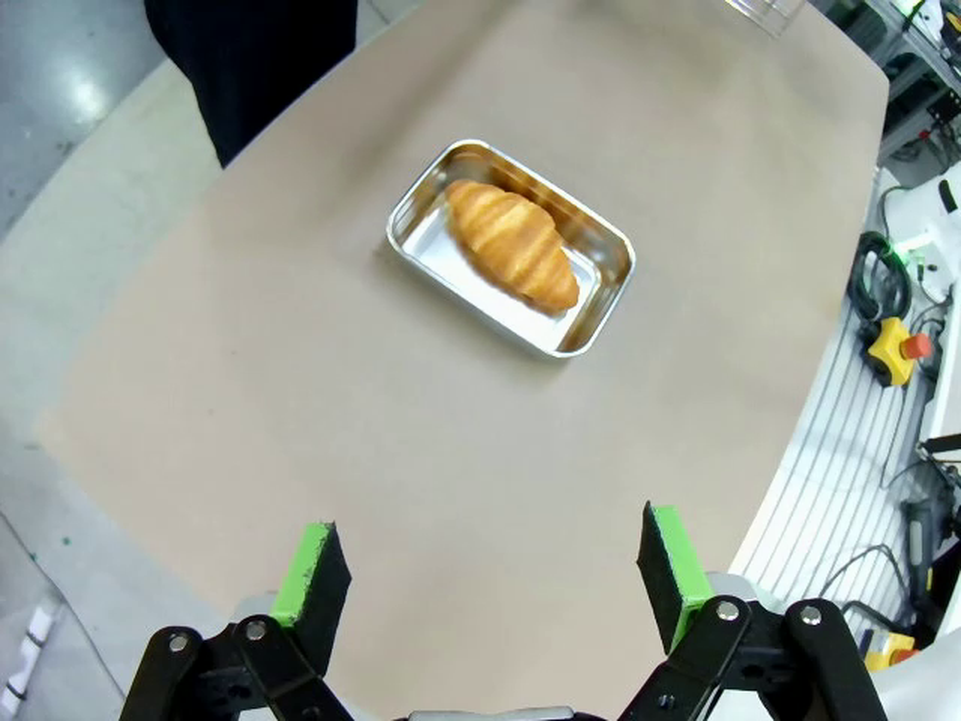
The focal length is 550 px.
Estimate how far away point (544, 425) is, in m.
0.45
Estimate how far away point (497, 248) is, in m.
0.44
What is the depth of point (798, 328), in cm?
52.3
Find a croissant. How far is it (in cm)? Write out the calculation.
Position in the image: (508, 236)
Edges: (448, 201), (576, 282)
Size in the image = √((576 - 448)² + (282 - 201)²) = 151 px
Physical size ≈ 13.0 cm
Distance = focal length · physical size / size in the image = 550 · 13.0 / 151 = 47.4 cm
